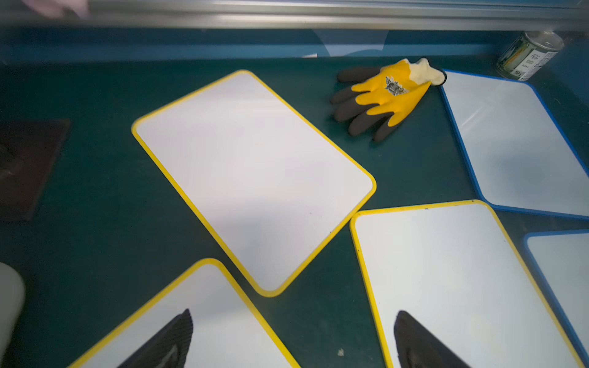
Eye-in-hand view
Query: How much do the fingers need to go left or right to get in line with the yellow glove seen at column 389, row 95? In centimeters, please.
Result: From here, 15.9cm to the right.
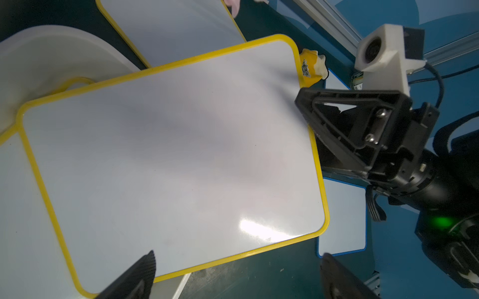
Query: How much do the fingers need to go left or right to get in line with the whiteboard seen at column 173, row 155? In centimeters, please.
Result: From here, 6.6cm to the left.
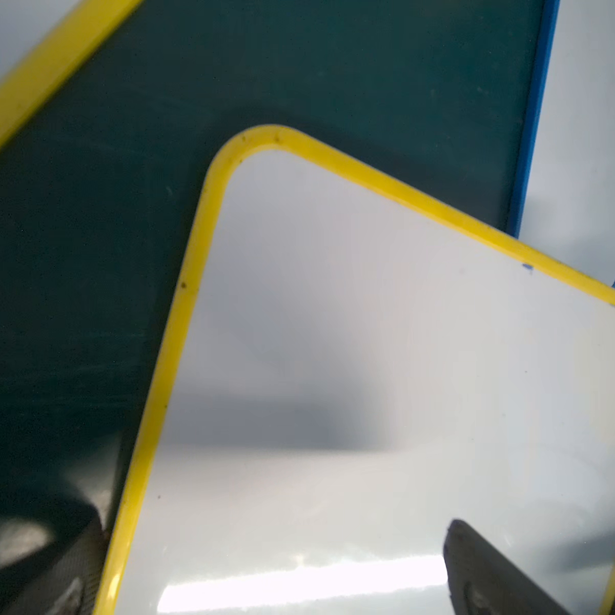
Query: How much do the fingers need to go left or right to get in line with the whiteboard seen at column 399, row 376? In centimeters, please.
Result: From here, 4.3cm to the right.
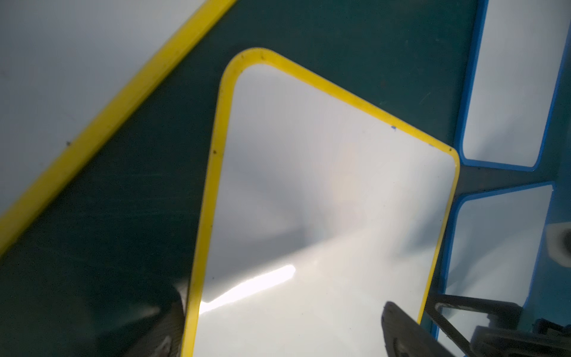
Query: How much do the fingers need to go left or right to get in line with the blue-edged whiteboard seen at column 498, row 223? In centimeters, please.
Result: From here, 25.6cm to the right.
